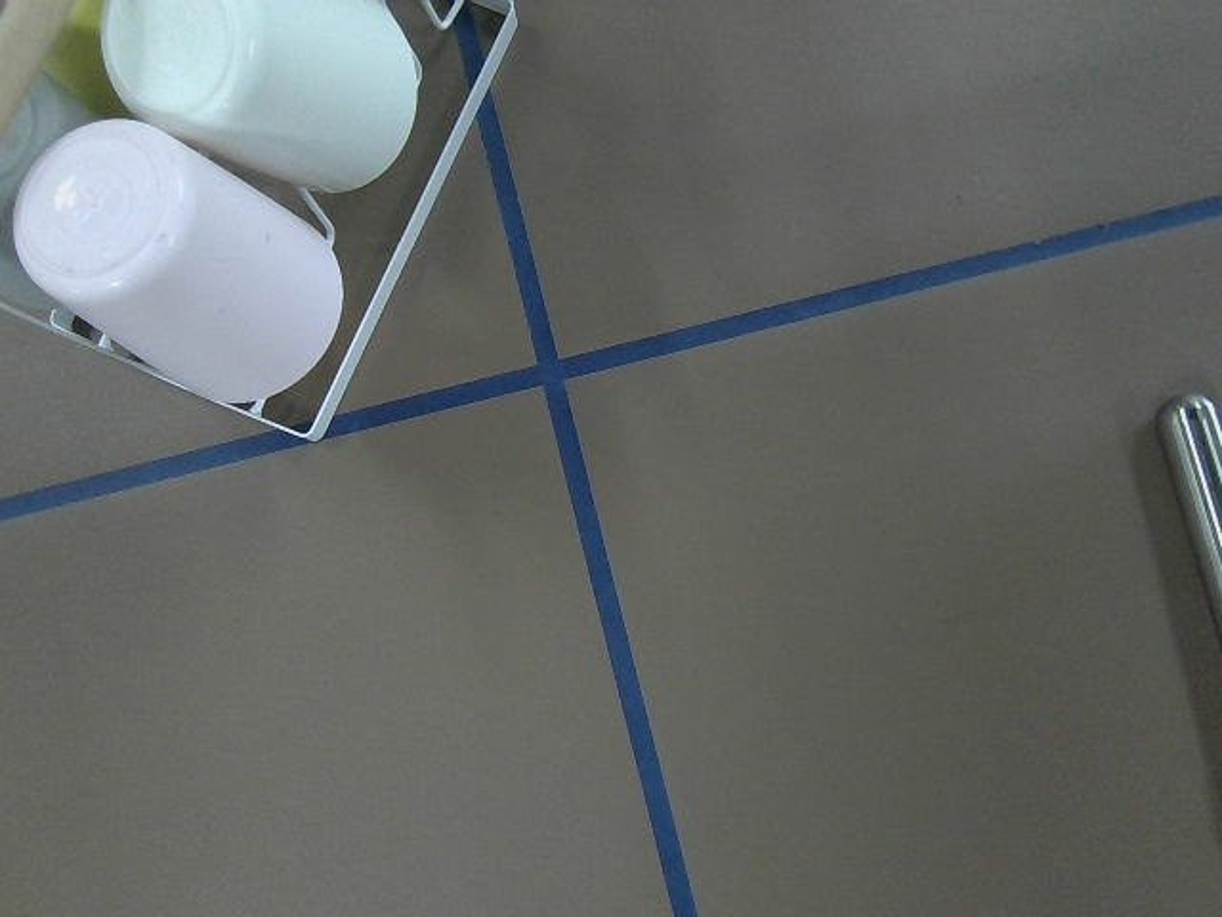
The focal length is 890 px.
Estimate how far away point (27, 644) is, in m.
0.403
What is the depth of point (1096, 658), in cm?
39.3
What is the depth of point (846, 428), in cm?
40.6
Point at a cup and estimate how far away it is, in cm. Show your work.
Pixel: (291, 86)
Edge pixels: (121, 95), (417, 95)
Apparent size = 417 - 121 = 296 px
Actual size ~ 10.0 cm
Distance from the camera = focal length * actual size / apparent size = 890 * 10.0 / 296 = 30.1 cm
